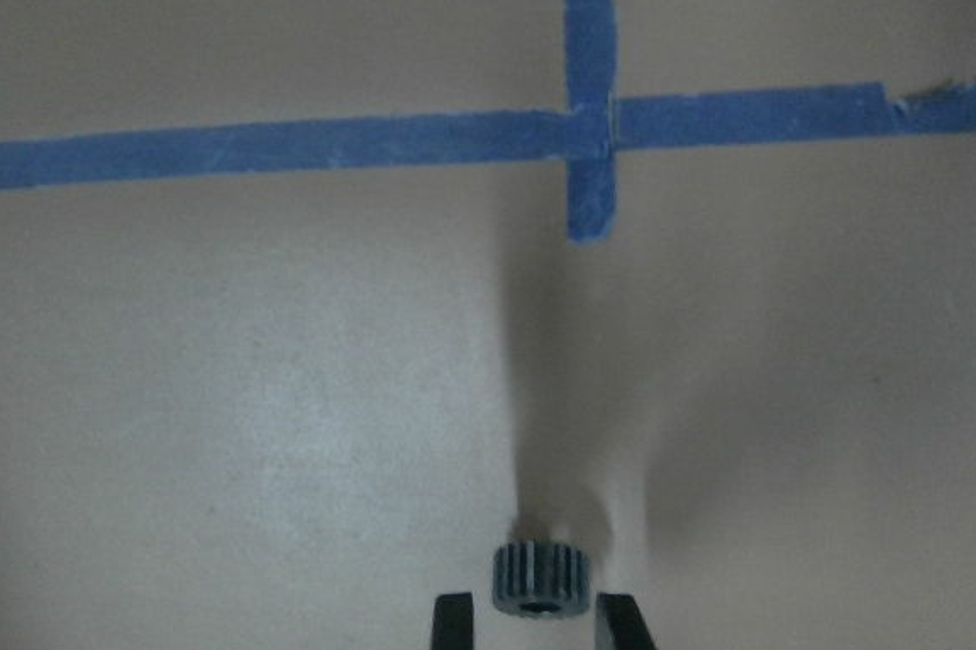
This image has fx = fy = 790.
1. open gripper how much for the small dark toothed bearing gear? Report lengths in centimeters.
2.0 centimeters
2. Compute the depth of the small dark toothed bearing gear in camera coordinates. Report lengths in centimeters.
16.3 centimeters
